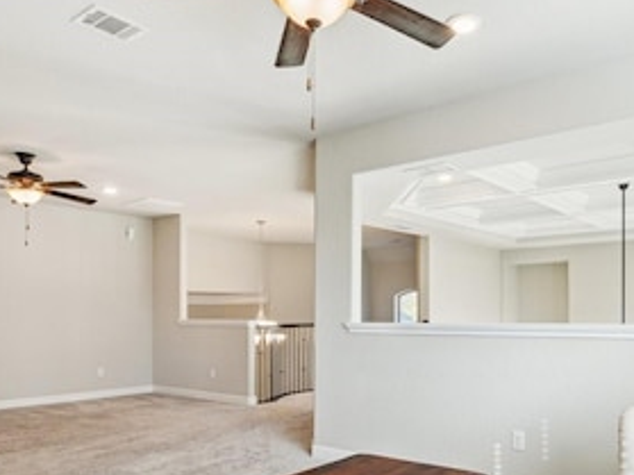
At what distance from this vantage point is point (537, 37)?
9.82ft

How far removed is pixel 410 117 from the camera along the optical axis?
13.5ft

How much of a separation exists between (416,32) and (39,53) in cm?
216

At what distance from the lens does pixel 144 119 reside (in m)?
4.49

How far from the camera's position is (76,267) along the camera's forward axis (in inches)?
307

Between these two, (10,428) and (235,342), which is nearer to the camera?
(10,428)

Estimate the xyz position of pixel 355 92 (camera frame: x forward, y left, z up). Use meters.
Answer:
(3.80, -0.26, 0.87)

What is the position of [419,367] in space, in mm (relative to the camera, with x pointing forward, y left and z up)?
(3914, -720, -916)

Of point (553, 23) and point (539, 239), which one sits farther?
point (539, 239)

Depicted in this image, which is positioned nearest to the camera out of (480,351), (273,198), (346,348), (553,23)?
(553,23)

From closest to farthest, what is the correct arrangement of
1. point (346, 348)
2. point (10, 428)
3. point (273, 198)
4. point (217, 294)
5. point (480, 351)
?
point (480, 351)
point (346, 348)
point (10, 428)
point (273, 198)
point (217, 294)

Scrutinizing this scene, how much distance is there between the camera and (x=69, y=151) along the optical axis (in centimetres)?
534

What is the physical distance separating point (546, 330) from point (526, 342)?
0.15m

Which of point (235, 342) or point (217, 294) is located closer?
point (235, 342)

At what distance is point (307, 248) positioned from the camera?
35.3 ft

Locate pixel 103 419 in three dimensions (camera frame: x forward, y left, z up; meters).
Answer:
(6.22, 2.24, -1.97)

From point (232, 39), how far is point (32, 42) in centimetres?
103

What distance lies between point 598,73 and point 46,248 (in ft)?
21.7

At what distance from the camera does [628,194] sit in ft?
20.3

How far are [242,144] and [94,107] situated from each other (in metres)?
1.19

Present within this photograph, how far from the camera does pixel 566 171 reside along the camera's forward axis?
210 inches

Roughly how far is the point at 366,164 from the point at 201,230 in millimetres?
5519

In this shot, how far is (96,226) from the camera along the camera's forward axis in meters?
8.03
